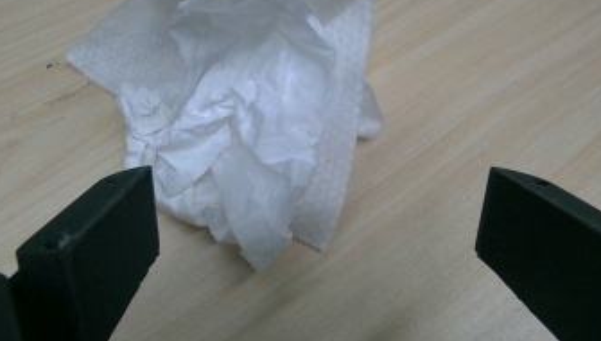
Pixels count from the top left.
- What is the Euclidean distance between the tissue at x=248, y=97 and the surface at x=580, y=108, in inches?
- The distance is about 5.8 inches.
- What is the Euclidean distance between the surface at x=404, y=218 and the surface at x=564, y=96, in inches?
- The distance is about 3.9 inches.
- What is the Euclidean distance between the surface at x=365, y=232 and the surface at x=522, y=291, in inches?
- The distance is about 2.5 inches.
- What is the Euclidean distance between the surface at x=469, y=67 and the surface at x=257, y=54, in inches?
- The distance is about 4.2 inches.
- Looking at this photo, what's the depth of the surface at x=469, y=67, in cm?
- The camera is 18.6 centimeters from the surface at x=469, y=67.
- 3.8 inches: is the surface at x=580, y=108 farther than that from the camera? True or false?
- True.
